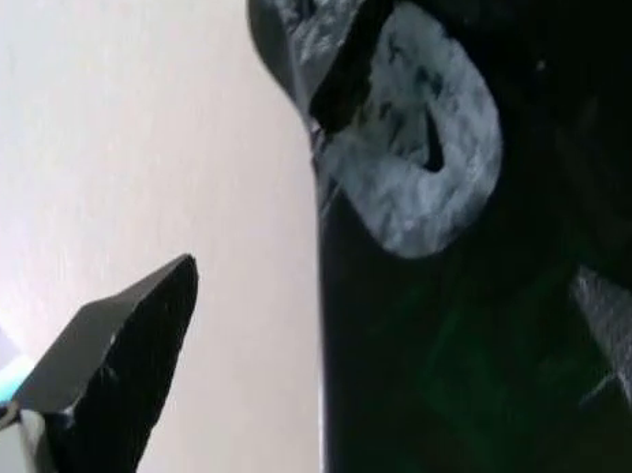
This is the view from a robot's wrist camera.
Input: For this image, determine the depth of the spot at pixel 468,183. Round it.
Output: ~14 cm
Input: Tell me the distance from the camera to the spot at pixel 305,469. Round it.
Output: ~36 cm
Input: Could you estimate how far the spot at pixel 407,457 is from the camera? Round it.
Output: ~18 cm
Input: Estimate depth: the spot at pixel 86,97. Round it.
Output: ~33 cm
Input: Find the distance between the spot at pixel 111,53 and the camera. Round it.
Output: ~30 cm
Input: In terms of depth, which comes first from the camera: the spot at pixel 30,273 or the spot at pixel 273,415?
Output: the spot at pixel 273,415
